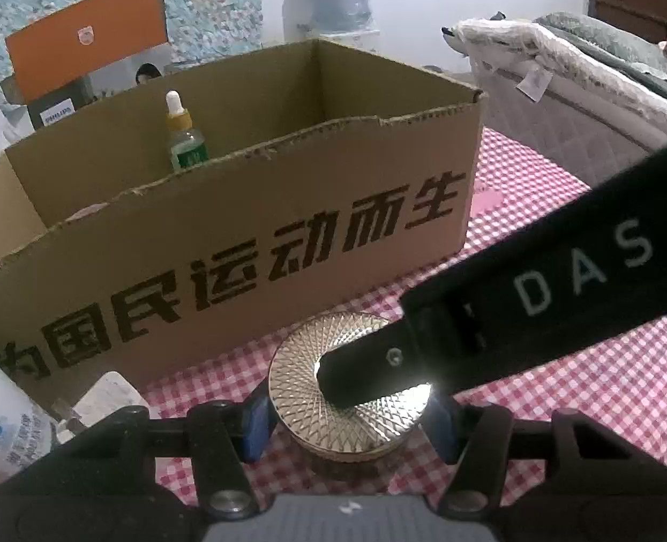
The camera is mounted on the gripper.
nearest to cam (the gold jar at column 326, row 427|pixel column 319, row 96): gold jar at column 326, row 427
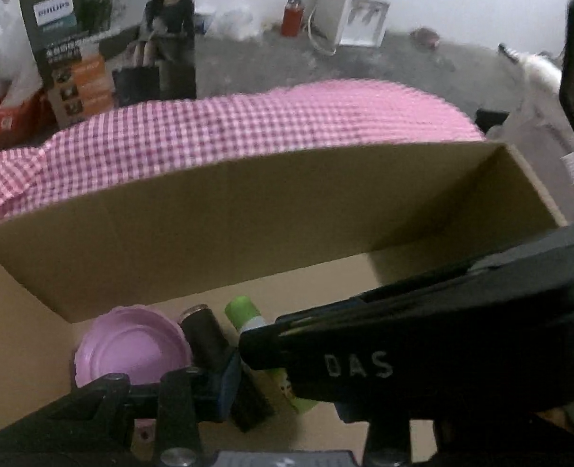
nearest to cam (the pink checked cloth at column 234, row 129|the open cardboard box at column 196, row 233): open cardboard box
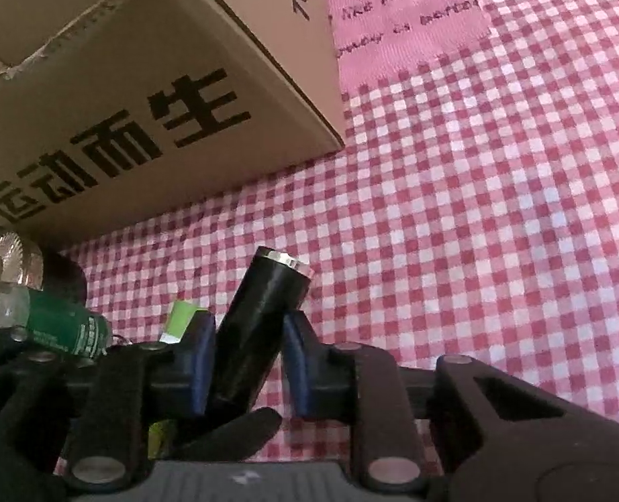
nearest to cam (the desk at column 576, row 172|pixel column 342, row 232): desk at column 576, row 172
